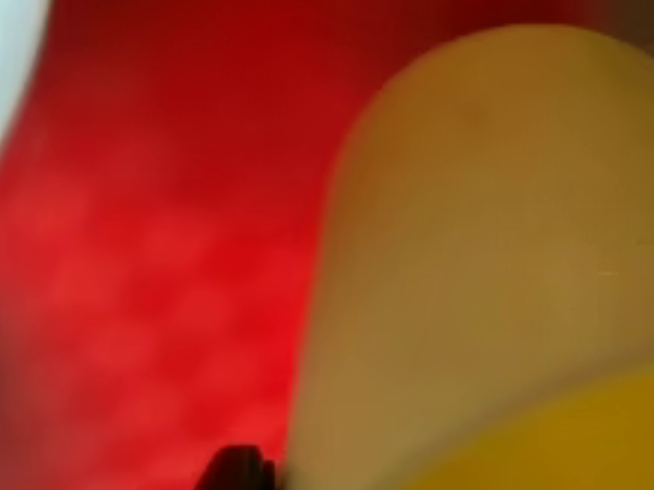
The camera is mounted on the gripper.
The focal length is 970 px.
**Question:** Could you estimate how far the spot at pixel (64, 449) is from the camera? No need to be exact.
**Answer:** 192 mm

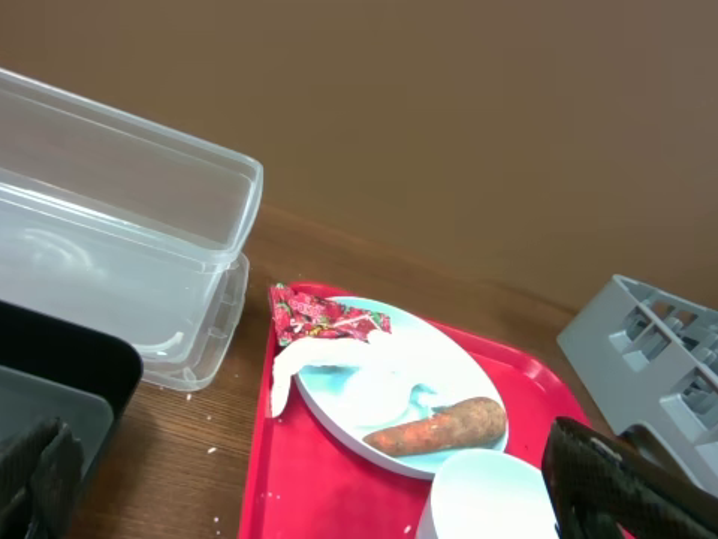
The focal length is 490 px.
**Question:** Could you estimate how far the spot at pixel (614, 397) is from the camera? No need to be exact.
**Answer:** 503 mm

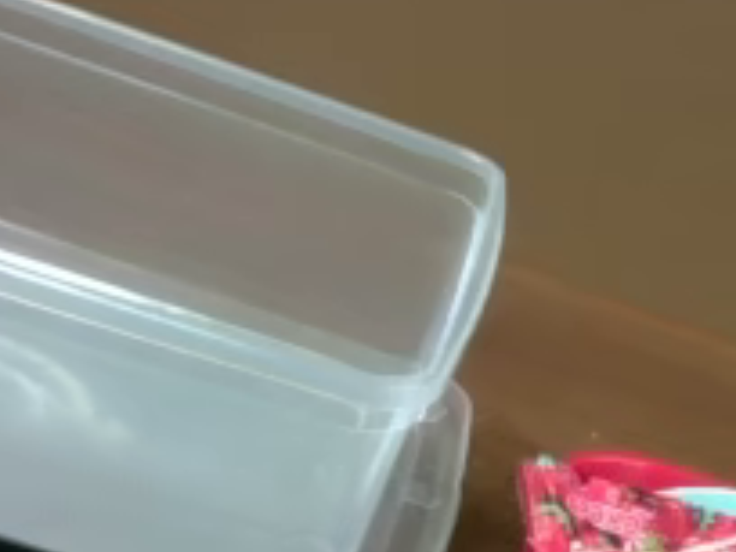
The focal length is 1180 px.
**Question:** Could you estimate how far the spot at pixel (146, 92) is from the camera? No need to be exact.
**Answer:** 432 mm

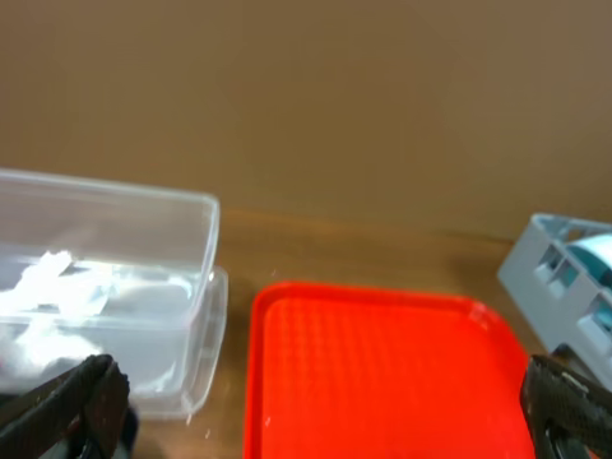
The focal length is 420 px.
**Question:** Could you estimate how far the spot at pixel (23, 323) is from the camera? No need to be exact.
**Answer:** 302 mm

